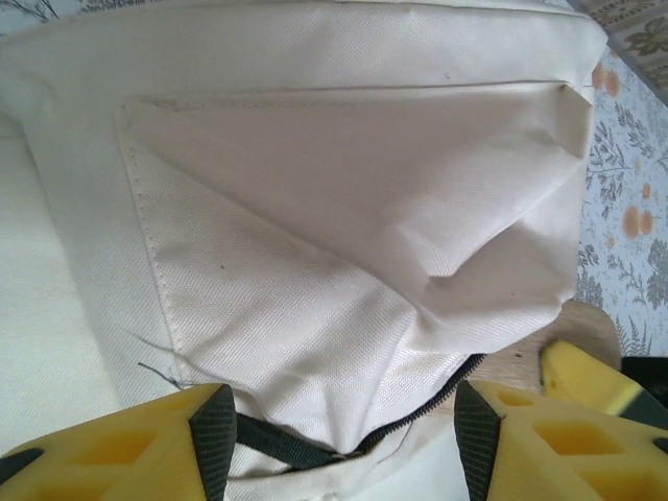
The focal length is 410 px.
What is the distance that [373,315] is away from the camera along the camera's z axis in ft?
0.498

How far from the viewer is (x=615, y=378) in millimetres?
177

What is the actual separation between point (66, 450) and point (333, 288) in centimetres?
9.8

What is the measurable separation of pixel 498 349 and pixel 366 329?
0.181ft

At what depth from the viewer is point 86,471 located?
0.058 m

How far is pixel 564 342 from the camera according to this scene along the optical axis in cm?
19.8

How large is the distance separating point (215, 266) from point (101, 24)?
3.73 inches

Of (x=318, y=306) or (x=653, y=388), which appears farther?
(x=653, y=388)

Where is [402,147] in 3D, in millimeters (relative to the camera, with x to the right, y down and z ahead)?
(28, -44, 174)

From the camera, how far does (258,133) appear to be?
0.156m

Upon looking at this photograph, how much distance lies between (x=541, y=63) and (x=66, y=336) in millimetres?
254

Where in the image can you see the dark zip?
[418, 412]

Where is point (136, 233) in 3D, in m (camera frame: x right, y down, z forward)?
(-0.073, -0.006, 0.146)

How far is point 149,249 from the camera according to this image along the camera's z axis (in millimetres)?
146

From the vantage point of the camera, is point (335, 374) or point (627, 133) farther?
point (627, 133)

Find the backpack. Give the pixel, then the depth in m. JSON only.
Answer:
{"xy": [314, 209], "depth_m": 0.153}

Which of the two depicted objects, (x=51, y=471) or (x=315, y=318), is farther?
(x=315, y=318)

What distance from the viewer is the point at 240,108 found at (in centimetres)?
15.6

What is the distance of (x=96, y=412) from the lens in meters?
0.164
